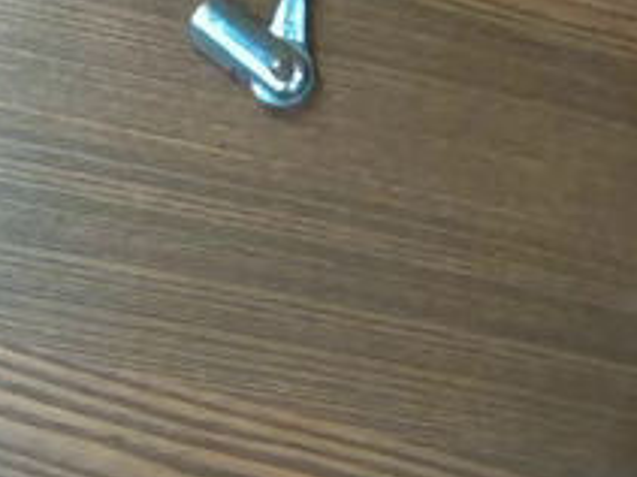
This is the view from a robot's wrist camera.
Q: distance camera the spot at (472, 342)
[millimeters] Write numbers in words.
A: Two hundred seventy-nine millimetres
Q: distance camera the spot at (218, 215)
[millimeters] Write numbers in words.
A: Two hundred sixty-four millimetres
Q: distance camera the spot at (224, 409)
[millimeters] Write numbers in words.
A: Two hundred sixty-seven millimetres
Q: distance camera the spot at (131, 146)
[millimeters] Write numbers in words.
A: Two hundred fifty-nine millimetres
Q: distance camera the spot at (98, 460)
[millimeters] Write numbers in words.
A: Two hundred sixty-one millimetres
Q: distance camera the spot at (333, 134)
[millimeters] Write numbers in words.
A: Two hundred sixty-nine millimetres
Q: Give me the range from the camera to the spot at (58, 463). [millimeters] Write numbers in words.
A: Two hundred sixty millimetres
Q: Not the pixel distance, the real one: how far is the spot at (224, 409) from the spot at (131, 146) (millimeters)? Write numbers in words.
A: Seventy-six millimetres
